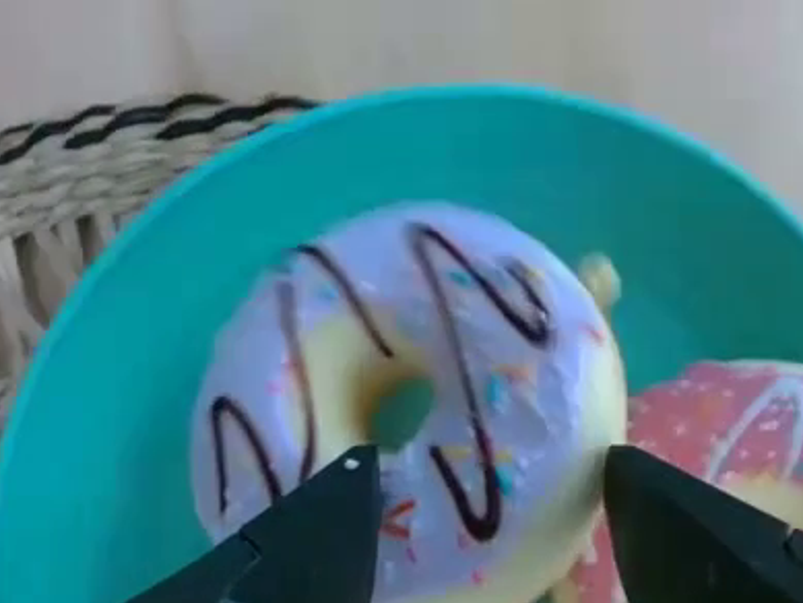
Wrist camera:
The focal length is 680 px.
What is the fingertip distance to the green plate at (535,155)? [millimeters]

79 millimeters.

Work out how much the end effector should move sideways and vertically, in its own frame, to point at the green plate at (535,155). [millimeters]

Right 11 millimeters, up 47 millimeters.

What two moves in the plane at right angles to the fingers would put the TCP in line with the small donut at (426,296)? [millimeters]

Left 13 millimeters, up 26 millimeters.

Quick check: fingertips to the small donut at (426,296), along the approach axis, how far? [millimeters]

18 millimeters.

